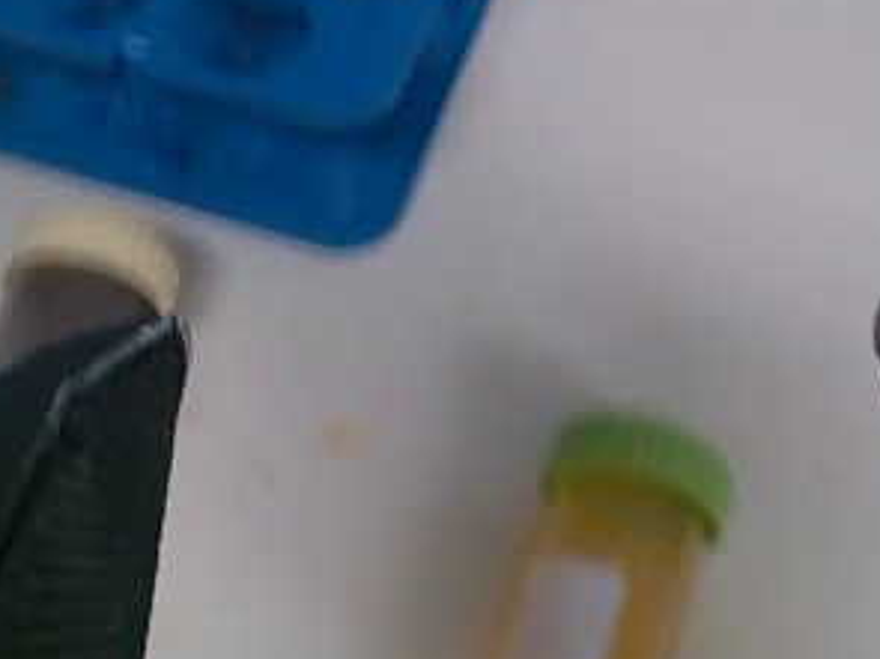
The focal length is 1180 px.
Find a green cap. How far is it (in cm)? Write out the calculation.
Location: (657, 454)
Edge pixels: (560, 441), (731, 494)
Span in pixels = sqrt((731 - 560)^2 + (494 - 441)^2) = 179 px
Real span: about 3.1 cm
Depth = focal length * real span / span in pixels = 1180 * 3.1 / 179 = 20.4 cm
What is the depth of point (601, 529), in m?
0.196
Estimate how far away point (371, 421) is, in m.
0.240
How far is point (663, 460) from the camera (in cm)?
19.5
